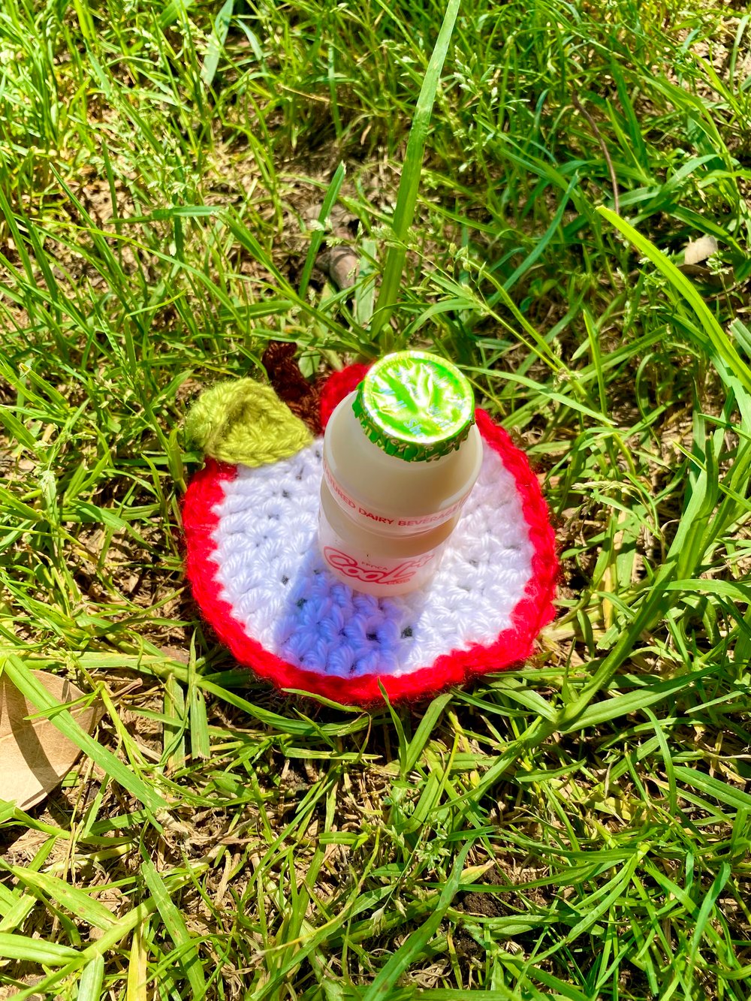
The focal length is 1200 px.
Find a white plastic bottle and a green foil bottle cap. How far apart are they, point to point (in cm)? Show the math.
White plastic bottle: pixel (396, 471), depth ≈ 29.2 cm
Green foil bottle cap: pixel (414, 405), depth ≈ 28.5 cm
Gap in the image plane ≈ 1.6 cm
Depth gap = 29.2 - 28.5 = 0.7 cm
Distance = √(gap in the image plane² + depth gap²) = √(1.6² + 0.7²) = 1.7 cm
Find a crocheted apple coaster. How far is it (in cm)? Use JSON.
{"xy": [342, 621], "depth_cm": 35.9}
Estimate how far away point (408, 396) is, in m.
0.29
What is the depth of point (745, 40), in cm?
44.8
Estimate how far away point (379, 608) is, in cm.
36.3
